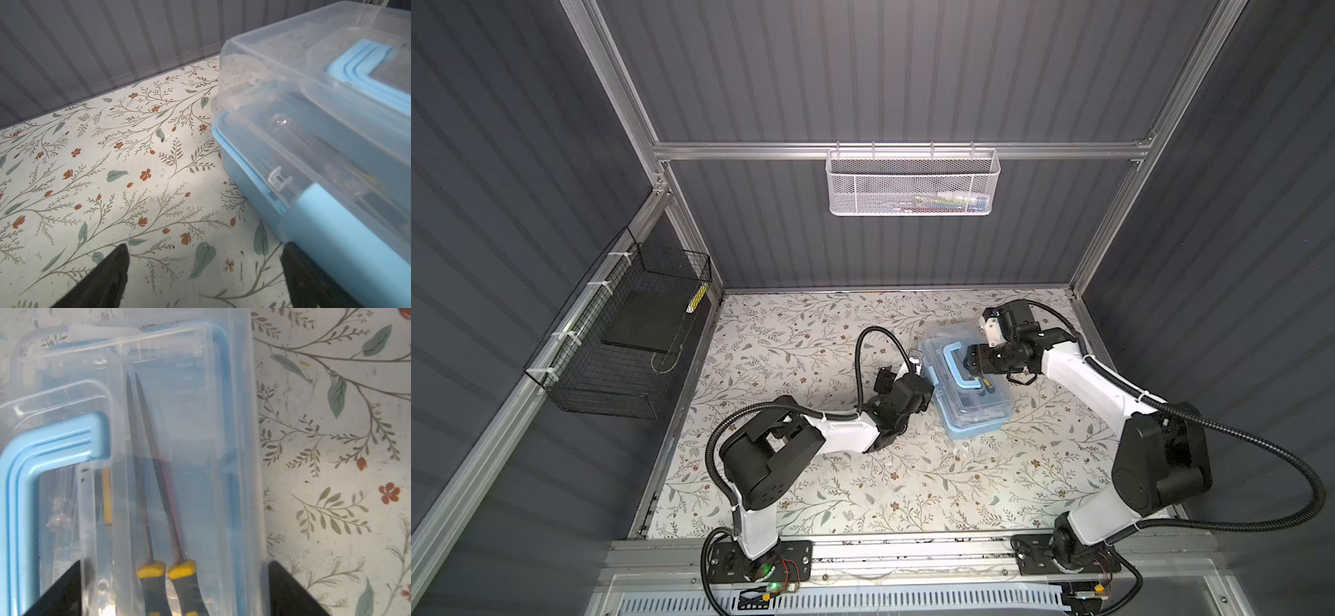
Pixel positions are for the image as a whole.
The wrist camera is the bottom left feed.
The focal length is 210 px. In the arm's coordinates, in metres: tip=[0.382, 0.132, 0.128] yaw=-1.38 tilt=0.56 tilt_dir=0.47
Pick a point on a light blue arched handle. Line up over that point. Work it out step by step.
Light blue arched handle: pixel (16, 497)
Where the gripper would land: (197, 515)
Offset right in the image ≈ -0.071 m
Offset up in the image ≈ 0.032 m
Image right, in the arm's axes = (cos(yaw), sin(yaw)) = (cos(-1.38), sin(-1.38)) = (0.190, -0.982)
Image up, in the arm's axes = (-sin(yaw), cos(yaw)) = (0.982, 0.190)
Move = offset right × image right + offset up × image up = -0.071 × (0.190, -0.982) + 0.032 × (0.982, 0.190) = (0.018, 0.076) m
New position = tip + move = (0.382, 0.132) + (0.018, 0.076) = (0.400, 0.208) m
Length of the move = √(0.018² + 0.076²) = 0.078 m
Lined up before moving (within 0.02 m)? 0.078 ≥ 0.02, so no
